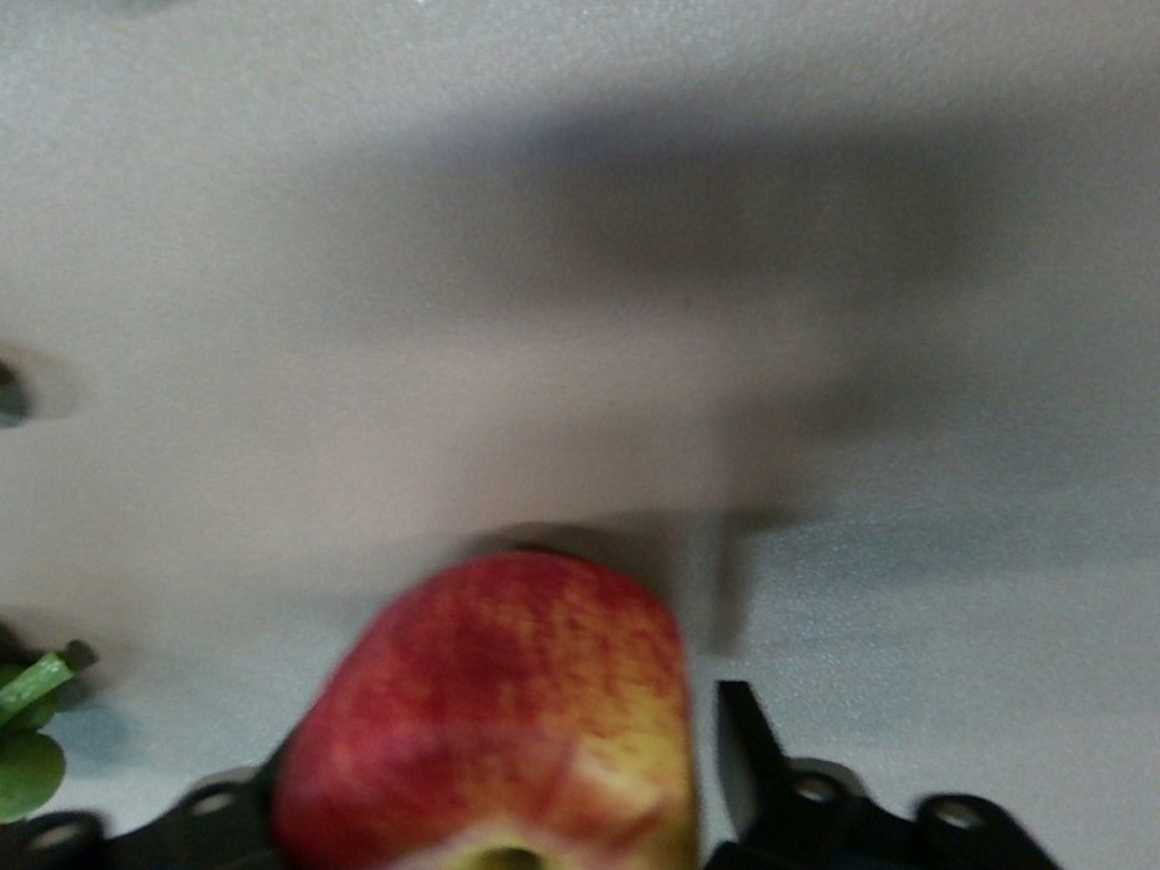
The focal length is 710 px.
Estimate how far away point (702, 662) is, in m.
0.151
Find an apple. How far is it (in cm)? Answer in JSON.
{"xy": [481, 709], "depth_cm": 9.8}
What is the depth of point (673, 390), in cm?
12.1
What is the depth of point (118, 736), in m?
0.202
